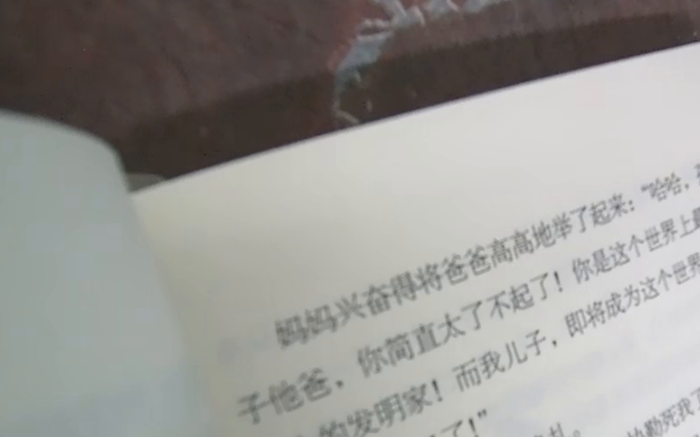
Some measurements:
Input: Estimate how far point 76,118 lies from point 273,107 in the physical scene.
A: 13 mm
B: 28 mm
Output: B
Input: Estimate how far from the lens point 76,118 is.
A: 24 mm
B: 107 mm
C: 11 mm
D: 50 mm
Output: B
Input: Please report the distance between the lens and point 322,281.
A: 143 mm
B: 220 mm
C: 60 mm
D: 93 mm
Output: D
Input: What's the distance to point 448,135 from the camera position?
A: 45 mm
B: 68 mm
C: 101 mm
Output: C
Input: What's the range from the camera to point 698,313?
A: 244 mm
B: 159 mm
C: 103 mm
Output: C
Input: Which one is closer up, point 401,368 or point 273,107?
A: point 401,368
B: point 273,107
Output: A
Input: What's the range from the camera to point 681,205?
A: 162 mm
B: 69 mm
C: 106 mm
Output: C
